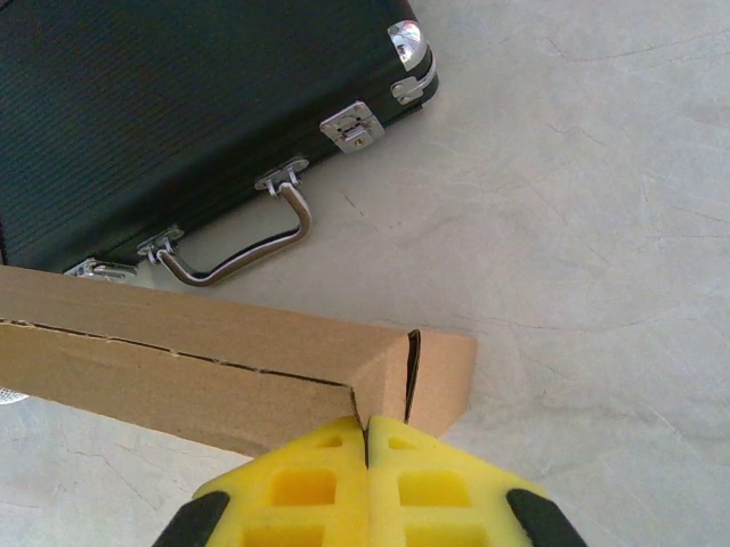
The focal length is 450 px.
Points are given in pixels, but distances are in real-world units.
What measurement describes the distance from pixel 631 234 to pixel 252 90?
205 millimetres

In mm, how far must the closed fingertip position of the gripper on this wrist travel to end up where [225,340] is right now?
56

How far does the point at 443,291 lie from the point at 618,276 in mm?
88

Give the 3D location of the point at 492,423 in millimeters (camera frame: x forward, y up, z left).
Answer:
(236, -79, -70)

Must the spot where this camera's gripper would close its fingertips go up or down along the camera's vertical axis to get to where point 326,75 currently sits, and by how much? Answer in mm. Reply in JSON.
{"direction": "up", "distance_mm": 131}

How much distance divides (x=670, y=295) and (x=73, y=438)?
403 mm

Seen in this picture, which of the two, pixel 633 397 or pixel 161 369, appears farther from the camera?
pixel 633 397

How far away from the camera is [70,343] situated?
0.452 feet

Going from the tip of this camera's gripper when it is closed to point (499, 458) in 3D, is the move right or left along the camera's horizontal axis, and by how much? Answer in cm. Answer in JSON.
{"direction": "right", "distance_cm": 7.1}

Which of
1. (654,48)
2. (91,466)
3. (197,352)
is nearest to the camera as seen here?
(197,352)

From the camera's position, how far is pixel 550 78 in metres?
0.24

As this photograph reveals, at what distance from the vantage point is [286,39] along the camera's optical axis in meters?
0.23

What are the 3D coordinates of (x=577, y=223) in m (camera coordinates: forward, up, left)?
(0.232, 0.027, -0.113)

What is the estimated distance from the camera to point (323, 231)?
282 millimetres

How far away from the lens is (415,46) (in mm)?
208

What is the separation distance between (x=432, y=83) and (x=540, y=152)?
0.07 meters

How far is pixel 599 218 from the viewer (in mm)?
229

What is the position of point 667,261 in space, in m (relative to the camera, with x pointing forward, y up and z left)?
(0.216, 0.007, -0.150)

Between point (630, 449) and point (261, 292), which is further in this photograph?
point (261, 292)

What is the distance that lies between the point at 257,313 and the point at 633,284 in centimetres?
18.5

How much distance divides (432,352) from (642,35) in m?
0.21

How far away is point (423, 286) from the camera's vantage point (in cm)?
25.6

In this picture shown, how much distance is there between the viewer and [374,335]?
12.8 centimetres

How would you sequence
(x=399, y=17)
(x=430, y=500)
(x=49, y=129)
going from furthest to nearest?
(x=49, y=129) → (x=399, y=17) → (x=430, y=500)

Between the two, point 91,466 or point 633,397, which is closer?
point 633,397

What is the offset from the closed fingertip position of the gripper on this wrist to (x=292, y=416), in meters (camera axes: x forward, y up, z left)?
(0.017, 0.000, 0.018)

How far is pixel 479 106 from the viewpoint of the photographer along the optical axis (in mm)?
256
